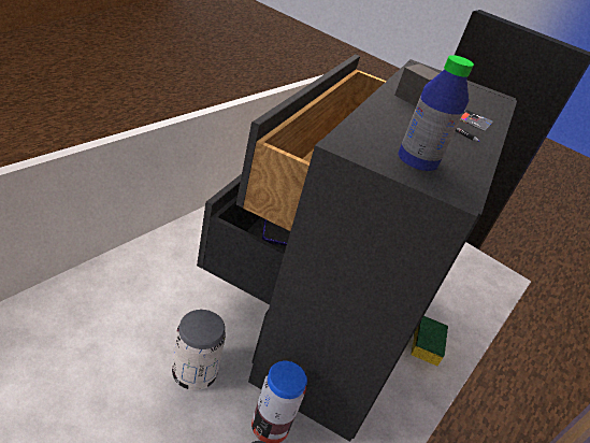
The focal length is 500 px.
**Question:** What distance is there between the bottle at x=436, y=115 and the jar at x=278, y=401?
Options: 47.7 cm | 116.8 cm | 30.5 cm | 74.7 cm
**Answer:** 47.7 cm

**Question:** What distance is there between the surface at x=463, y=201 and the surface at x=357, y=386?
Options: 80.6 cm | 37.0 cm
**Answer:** 37.0 cm

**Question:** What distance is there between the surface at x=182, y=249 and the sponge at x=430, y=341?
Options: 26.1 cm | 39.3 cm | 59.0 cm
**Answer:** 59.0 cm

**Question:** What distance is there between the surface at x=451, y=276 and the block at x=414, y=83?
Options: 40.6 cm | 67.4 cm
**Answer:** 67.4 cm

